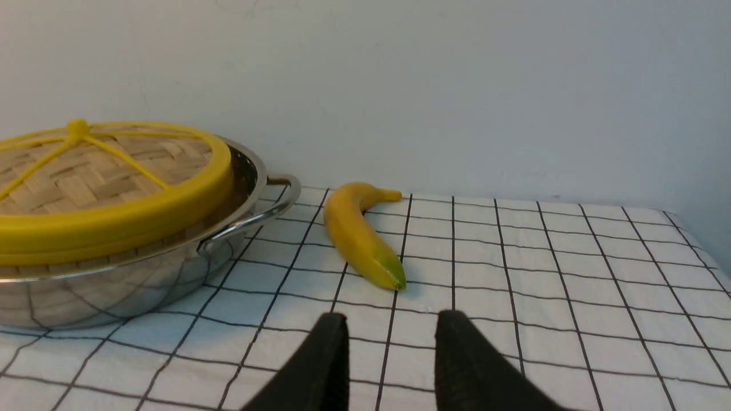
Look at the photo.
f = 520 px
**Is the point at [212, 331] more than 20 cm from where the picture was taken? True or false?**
true

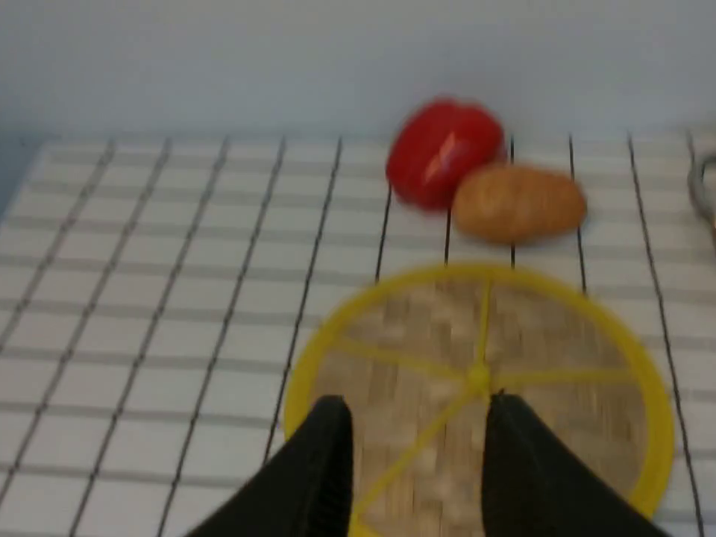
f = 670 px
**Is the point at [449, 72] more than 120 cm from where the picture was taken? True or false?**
false

